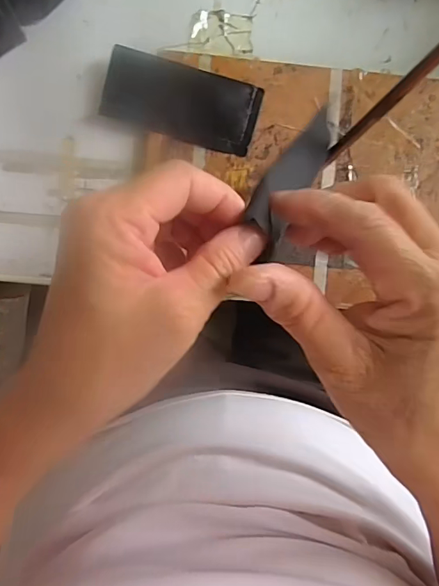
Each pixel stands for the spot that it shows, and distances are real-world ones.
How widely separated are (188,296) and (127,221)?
0.033m

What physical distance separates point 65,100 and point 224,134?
0.125m

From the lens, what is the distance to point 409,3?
33.9 centimetres

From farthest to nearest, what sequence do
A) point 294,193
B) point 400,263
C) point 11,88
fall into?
point 11,88
point 294,193
point 400,263

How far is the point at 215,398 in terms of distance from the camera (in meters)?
0.349

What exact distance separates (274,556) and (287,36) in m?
0.355

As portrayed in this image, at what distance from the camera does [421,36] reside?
34.3 centimetres

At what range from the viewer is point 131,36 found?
322 millimetres

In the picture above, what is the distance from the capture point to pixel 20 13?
308mm

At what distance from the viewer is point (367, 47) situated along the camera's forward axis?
13.44 inches

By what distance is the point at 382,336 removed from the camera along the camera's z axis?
162 mm

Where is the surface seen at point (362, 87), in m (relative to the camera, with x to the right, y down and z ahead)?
(0.109, -0.157, 0.330)

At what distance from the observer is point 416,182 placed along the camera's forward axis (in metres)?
0.342

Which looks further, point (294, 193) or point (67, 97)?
point (67, 97)

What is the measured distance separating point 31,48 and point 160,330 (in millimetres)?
288

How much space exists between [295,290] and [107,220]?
7.0 cm

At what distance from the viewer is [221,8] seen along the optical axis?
1.086 feet

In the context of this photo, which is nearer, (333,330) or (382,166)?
(333,330)

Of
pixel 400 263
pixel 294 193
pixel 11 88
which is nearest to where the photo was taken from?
pixel 400 263

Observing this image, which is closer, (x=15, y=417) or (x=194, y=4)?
(x=15, y=417)

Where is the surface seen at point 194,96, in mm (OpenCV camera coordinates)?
(-19, -146, 317)

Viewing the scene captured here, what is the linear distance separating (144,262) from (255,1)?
0.943ft

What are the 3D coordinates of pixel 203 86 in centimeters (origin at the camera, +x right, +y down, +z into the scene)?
(-1.2, -15.4, 31.7)
